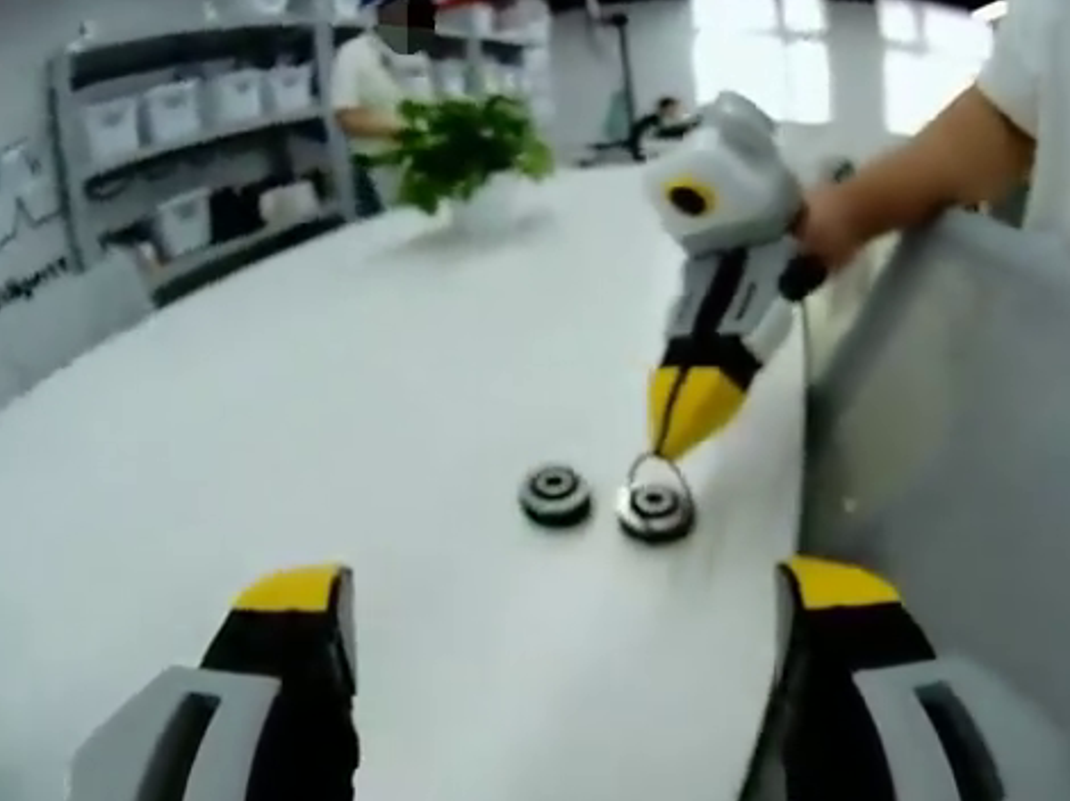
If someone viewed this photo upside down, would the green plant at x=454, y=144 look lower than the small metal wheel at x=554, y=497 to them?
yes
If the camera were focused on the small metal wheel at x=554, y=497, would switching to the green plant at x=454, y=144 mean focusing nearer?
no
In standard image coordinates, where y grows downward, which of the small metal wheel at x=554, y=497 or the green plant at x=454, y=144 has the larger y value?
the small metal wheel
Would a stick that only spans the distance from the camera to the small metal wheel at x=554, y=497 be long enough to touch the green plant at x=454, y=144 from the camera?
no
